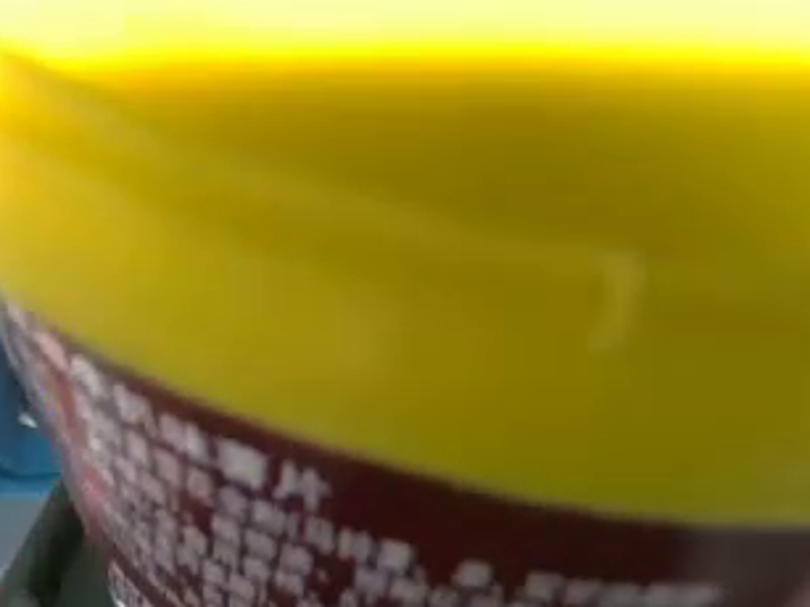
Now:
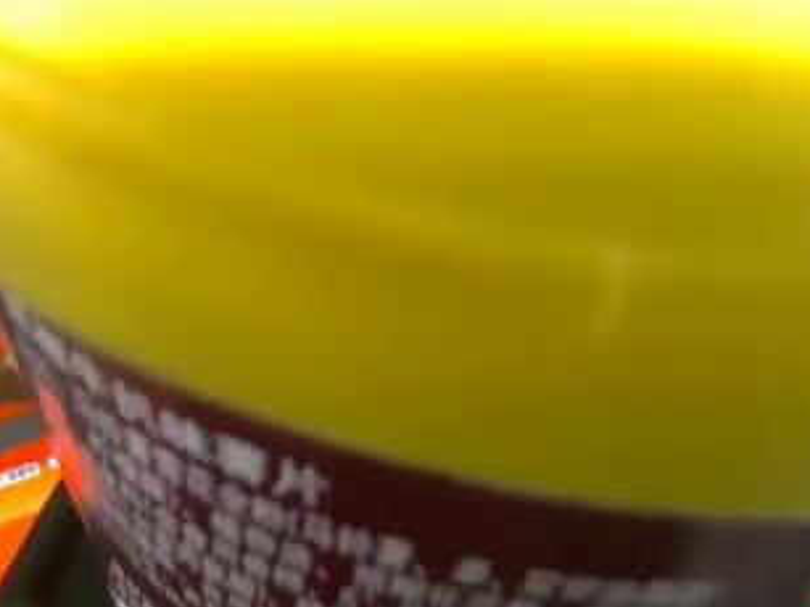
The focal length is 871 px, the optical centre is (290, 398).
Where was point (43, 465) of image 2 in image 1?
hidden
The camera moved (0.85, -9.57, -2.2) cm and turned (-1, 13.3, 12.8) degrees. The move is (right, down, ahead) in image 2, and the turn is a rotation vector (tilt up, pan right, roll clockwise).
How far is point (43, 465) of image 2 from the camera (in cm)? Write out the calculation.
Same point in image 1: hidden, so can't triangulate
Estimated depth ≈ 33.0 cm
